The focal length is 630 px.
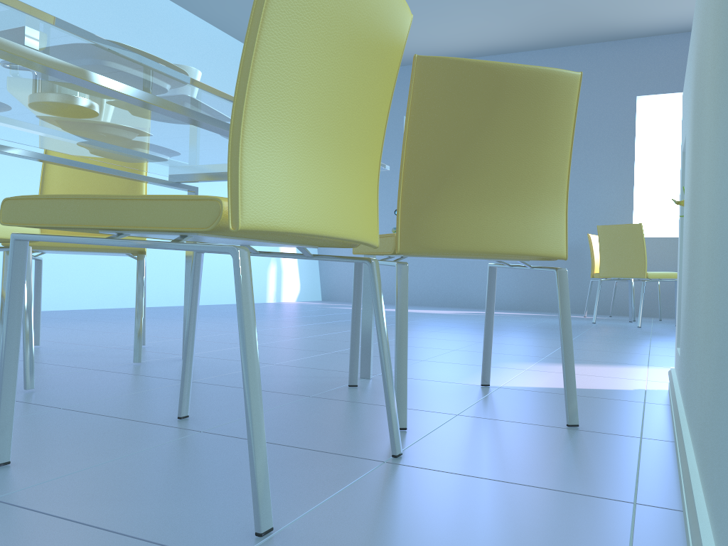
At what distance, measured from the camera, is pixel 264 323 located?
141 inches

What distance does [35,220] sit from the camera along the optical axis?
847 mm

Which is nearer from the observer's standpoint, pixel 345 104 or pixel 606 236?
pixel 345 104

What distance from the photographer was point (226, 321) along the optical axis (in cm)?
361

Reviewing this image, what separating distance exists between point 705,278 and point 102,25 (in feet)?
15.5

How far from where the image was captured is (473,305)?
6251 millimetres

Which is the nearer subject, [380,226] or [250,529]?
[250,529]

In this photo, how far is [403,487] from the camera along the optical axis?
85 centimetres

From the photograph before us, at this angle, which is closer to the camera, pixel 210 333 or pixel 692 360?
pixel 692 360

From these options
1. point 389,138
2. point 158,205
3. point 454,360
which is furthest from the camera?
point 389,138

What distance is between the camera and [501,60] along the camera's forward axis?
6.17 m

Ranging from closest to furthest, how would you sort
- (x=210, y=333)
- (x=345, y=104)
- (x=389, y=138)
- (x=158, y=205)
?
(x=158, y=205) < (x=345, y=104) < (x=210, y=333) < (x=389, y=138)

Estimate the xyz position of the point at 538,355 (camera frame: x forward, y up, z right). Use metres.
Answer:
(2.45, -0.32, 0.68)

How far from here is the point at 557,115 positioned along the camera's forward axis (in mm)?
1239

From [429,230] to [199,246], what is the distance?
1.92 ft

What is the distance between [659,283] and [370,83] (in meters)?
4.84

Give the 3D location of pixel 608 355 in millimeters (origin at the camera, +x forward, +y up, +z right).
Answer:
(2494, -328, 966)

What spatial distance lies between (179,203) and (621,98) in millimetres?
5782

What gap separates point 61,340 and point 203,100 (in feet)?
5.56

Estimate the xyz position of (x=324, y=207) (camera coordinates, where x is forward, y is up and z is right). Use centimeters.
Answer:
(83, 9, -5)

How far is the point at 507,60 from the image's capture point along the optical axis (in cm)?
615

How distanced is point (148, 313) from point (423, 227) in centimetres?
329

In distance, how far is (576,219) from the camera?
586 cm
